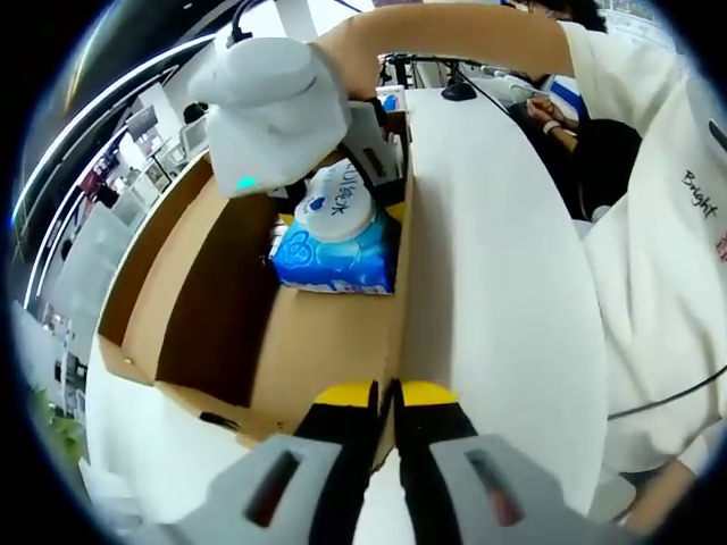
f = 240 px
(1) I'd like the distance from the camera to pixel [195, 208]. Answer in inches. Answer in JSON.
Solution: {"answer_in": 8.3}
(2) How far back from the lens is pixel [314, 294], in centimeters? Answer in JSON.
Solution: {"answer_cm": 21.4}
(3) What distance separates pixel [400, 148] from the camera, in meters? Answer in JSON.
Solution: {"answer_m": 0.160}
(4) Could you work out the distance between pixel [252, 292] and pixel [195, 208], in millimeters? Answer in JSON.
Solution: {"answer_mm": 135}
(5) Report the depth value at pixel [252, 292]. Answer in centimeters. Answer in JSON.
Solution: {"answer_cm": 20.6}
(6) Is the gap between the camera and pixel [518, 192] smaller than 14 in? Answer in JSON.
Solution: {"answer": true}
